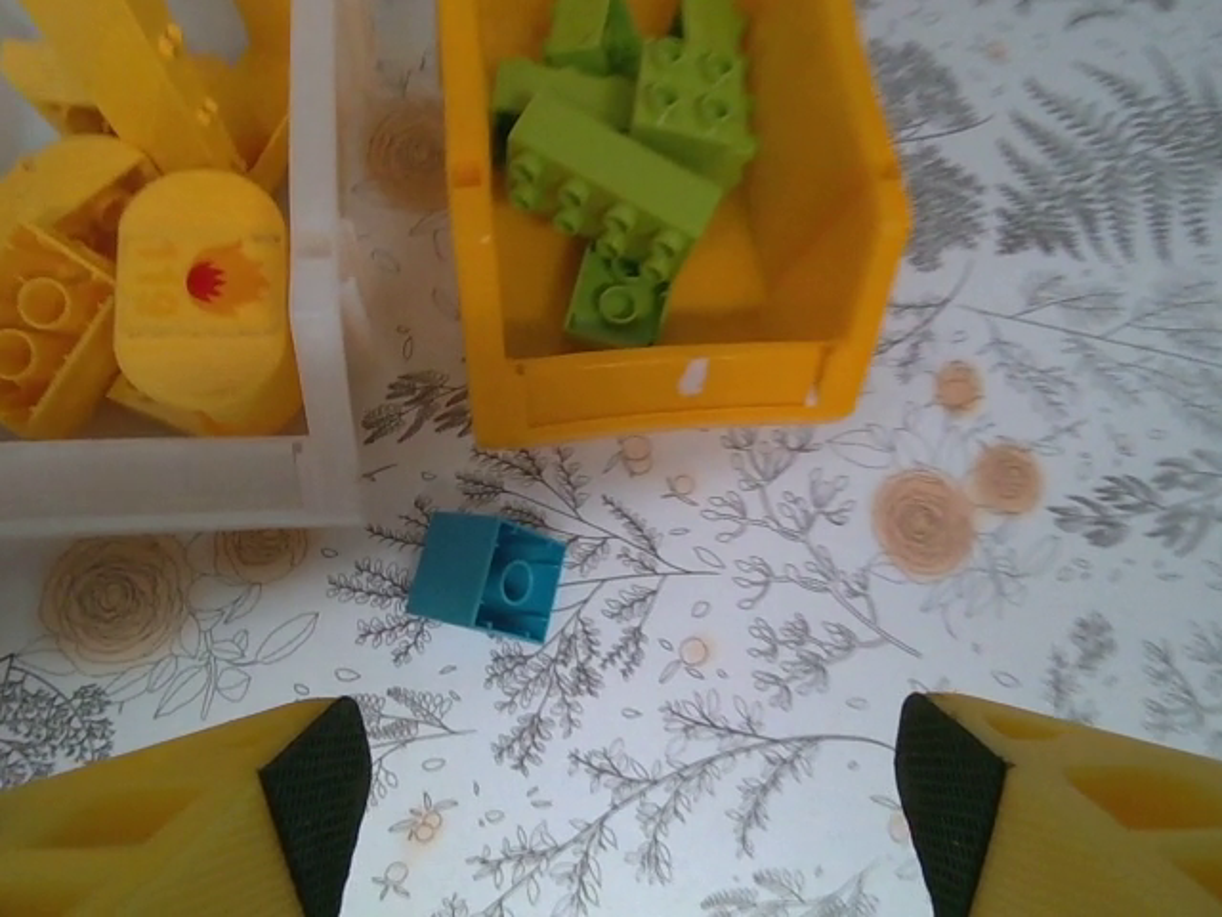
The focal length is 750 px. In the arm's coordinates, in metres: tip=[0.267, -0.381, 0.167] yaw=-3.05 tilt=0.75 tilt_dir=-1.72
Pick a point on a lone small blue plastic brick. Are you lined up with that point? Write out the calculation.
Lone small blue plastic brick: at (487, 574)
Going straight down, the gripper lands at: (527, 696)
Gap right in the image ≈ -0.015 m
Gap up in the image ≈ 0.034 m
Image right, in the arm's axes = (cos(yaw), sin(yaw)) = (cos(-3.05), sin(-3.05)) = (-0.996, -0.091)
Image up, in the arm's axes = (-sin(yaw), cos(yaw)) = (0.091, -0.996)
Move = gap right * image right + gap up * image up = -0.015 * (-0.996, -0.091) + 0.034 * (0.091, -0.996) = (0.018, -0.032) m
New position = tip + move = (0.267, -0.381) + (0.018, -0.032) = (0.285, -0.413) m
Length of the move = sqrt(0.018^2 + (-0.032)^2) = 0.037 m
Lined up (within 0.02 m)? 0.037 >= 0.02, so no
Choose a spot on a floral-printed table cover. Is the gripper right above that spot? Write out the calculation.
Floral-printed table cover: at (802, 631)
Going straight down, the gripper lands at: (527, 696)
Gap right in the image ≈ 0.091 m
Gap up in the image ≈ 0.020 m
Image right, in the arm's axes = (cos(yaw), sin(yaw)) = (cos(-3.05), sin(-3.05)) = (-0.996, -0.091)
Image up, in the arm's axes = (-sin(yaw), cos(yaw)) = (0.091, -0.996)
Move = gap right * image right + gap up * image up = 0.091 * (-0.996, -0.091) + 0.020 * (0.091, -0.996) = (-0.089, -0.028) m
New position = tip + move = (0.267, -0.381) + (-0.089, -0.028) = (0.178, -0.409) m
Length of the move = sqrt((-0.089)^2 + (-0.028)^2) = 0.093 m
Lined up (within 0.02 m)? 0.093 >= 0.02, so no
